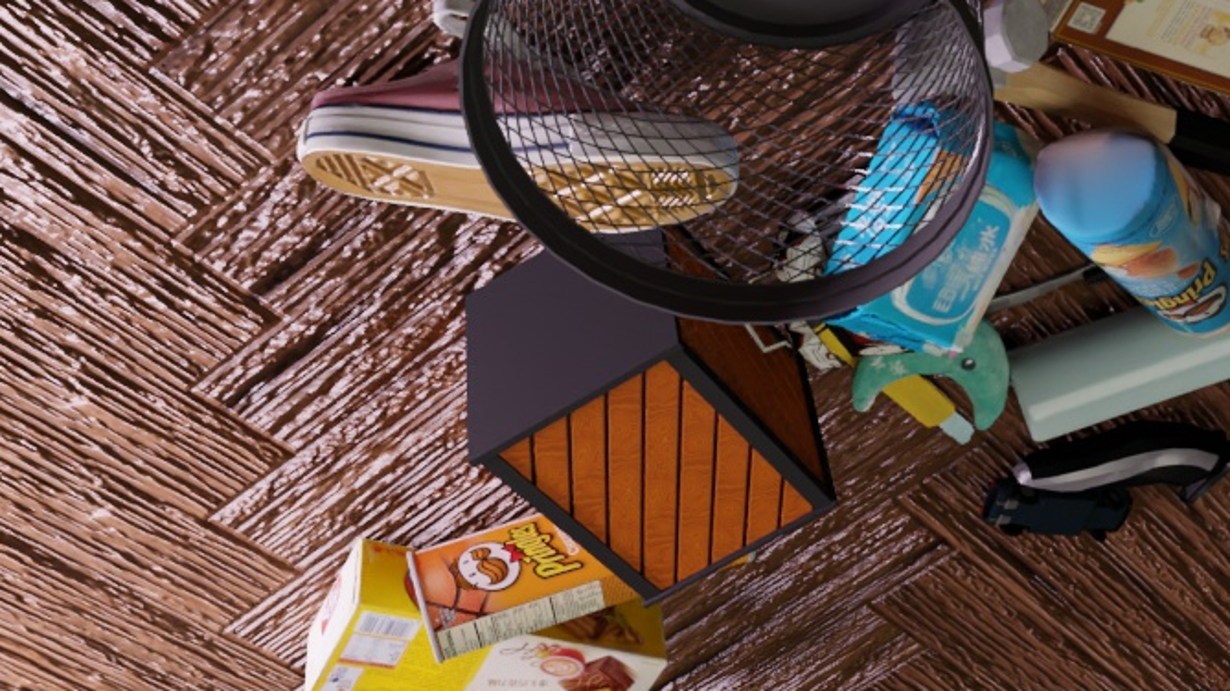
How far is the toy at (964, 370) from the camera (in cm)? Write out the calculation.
Opposite edges: (853, 376), (1011, 376)
True size parallel to the image plane ≈ 10.3 cm
Size in the image = 1011 − 853 = 158 px
Focal length ≈ 1690 px
Depth = focal length × true size / size in the image = 1690 × 10.3 / 158 = 110.2 cm
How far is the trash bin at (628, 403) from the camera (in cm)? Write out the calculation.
Opposite edges: (467, 444), (824, 444)
True size parallel to the image plane ≈ 21.5 cm
Size in the image = 824 − 467 = 357 px
Depth = focal length × true size / size in the image = 1690 × 21.5 / 357 = 101.8 cm
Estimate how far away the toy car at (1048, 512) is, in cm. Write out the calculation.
Opposite edges: (983, 502), (1128, 515)
True size parallel to the image plane ≈ 10.7 cm
Size in the image = √((1128 − 983)² + (515 − 502)²) = 146 px
Depth = focal length × true size / size in the image = 1690 × 10.7 / 146 = 123.9 cm
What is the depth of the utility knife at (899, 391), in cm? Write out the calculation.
Opposite edges: (812, 324), (975, 434)
True size parallel to the image plane ≈ 13.2 cm
Size in the image = √((975 − 812)² + (434 − 324)²) = 197 px
Depth = focal length × true size / size in the image = 1690 × 13.2 / 197 = 113.2 cm
